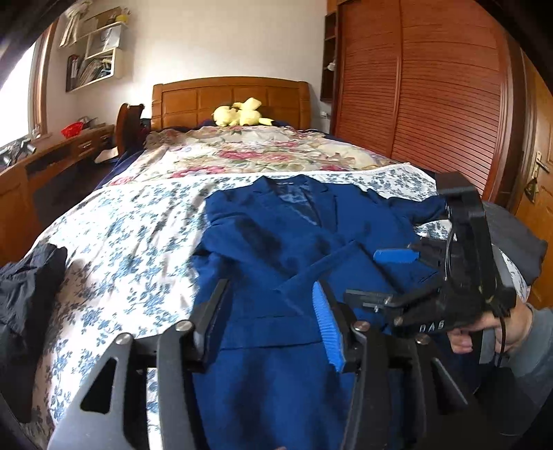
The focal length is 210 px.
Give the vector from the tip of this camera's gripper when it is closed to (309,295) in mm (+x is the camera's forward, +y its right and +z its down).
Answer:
(128, 44, 47)

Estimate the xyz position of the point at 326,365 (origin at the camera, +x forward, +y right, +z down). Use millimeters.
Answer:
(170, 49, 127)

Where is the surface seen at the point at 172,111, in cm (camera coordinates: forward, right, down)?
(145.7, -87.5, -102.6)

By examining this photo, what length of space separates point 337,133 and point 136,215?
1.691 metres

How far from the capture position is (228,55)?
140.7cm

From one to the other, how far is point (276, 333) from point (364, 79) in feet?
5.458

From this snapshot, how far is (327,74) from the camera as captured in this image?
5.427ft

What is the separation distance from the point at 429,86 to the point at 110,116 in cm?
245.1

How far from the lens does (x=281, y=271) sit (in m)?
0.304

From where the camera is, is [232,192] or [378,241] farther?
[232,192]

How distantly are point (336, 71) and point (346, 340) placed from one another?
1953mm

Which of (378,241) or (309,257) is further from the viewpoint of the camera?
(378,241)

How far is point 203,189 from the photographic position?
0.582 meters

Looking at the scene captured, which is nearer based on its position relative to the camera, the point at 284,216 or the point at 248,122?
the point at 284,216

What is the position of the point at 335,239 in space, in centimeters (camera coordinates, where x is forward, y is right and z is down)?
(38.8, 11.5, 1.5)

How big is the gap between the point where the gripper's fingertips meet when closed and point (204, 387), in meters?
0.120

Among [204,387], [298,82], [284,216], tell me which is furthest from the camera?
[298,82]

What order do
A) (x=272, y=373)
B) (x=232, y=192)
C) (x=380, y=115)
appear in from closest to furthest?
(x=272, y=373)
(x=232, y=192)
(x=380, y=115)

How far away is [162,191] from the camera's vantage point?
0.571 metres

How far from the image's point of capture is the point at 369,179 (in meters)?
0.723

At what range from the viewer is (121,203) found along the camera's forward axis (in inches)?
19.97

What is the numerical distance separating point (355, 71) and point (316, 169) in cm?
116.2

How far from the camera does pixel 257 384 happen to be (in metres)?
0.155

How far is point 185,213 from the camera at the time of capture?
0.463 metres

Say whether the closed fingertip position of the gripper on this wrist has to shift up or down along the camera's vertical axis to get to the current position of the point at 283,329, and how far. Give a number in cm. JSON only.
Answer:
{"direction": "down", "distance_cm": 7.2}

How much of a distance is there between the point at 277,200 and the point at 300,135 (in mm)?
1212

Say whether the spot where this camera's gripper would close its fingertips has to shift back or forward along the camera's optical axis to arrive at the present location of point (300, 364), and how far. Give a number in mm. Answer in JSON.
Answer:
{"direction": "forward", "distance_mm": 44}
